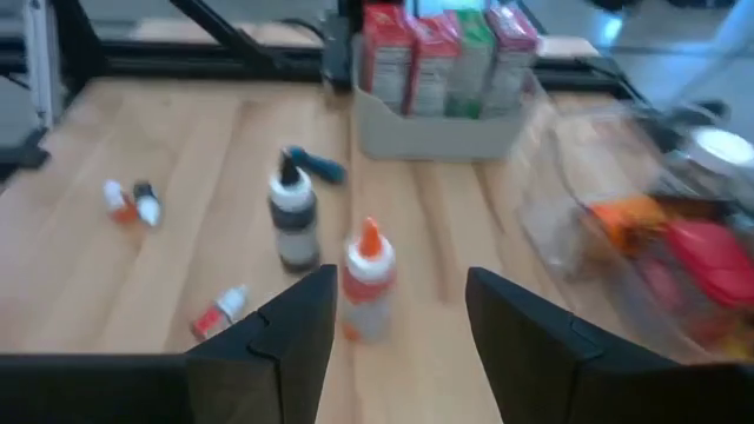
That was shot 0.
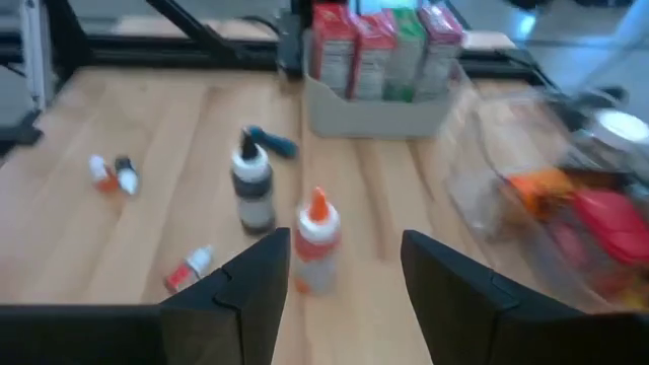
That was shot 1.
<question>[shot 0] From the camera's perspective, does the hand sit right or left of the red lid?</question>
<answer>left</answer>
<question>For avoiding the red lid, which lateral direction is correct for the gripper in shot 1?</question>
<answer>left</answer>
